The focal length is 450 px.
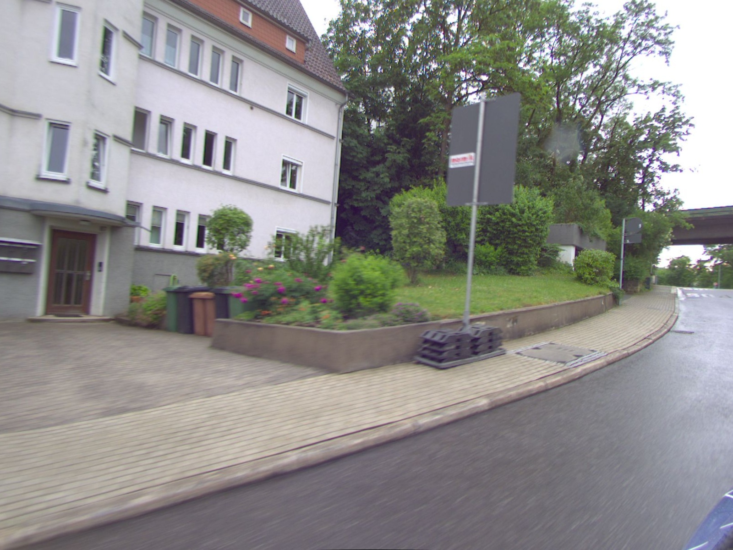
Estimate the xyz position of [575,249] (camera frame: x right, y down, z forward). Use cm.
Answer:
(903, -107, 1943)

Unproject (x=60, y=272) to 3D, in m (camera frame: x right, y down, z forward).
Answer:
(-8.12, -0.07, 12.23)

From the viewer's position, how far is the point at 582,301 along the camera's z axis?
39.3ft

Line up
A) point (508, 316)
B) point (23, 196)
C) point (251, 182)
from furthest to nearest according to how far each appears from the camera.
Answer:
point (251, 182) > point (23, 196) > point (508, 316)

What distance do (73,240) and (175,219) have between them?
3.78 meters

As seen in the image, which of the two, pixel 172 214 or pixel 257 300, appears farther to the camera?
pixel 172 214

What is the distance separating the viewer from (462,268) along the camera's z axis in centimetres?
1682

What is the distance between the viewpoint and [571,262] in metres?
19.1

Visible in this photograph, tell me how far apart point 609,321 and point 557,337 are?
368cm

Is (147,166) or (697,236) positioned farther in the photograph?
(697,236)

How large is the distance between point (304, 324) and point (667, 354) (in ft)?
22.7

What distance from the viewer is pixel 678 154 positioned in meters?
38.7

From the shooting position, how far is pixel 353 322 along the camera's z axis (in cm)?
661

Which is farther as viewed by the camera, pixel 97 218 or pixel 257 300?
pixel 97 218

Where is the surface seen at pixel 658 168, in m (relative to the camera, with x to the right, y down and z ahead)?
(24.54, -8.61, 37.64)

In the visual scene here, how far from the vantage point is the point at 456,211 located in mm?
15363

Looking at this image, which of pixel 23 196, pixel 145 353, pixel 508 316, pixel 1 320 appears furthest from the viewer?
pixel 23 196

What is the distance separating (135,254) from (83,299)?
8.04 ft

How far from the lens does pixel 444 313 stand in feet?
25.9

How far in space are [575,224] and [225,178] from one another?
1437 centimetres

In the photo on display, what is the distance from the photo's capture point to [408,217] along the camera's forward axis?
1267cm

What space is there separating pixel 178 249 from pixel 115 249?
3.07 m

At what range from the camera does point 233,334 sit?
7755 millimetres
